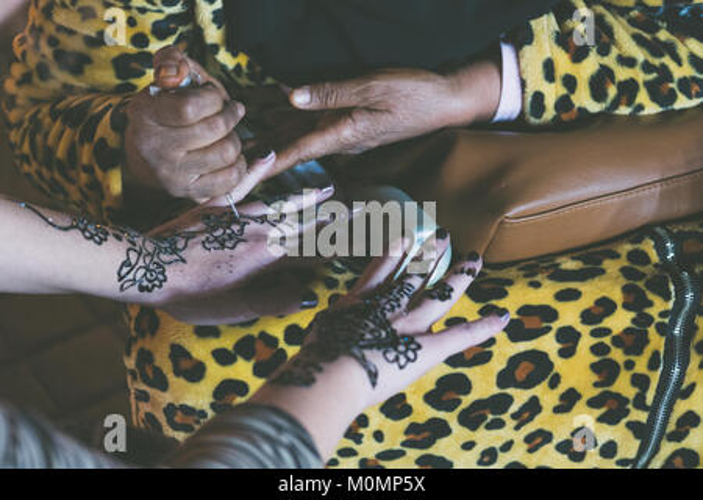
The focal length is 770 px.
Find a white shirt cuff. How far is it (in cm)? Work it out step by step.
Location: (510, 86)
Edge pixels: (508, 121), (510, 44)
Apparent size = √((510 - 508)² + (121 - 44)²) = 77 px
Real size ≈ 7.0 cm
Depth = focal length · real size / apparent size = 770 · 7.0 / 77 = 70.0 cm
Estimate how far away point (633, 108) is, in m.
0.69
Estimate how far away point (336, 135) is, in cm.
70.8
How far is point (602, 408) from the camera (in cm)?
67.2
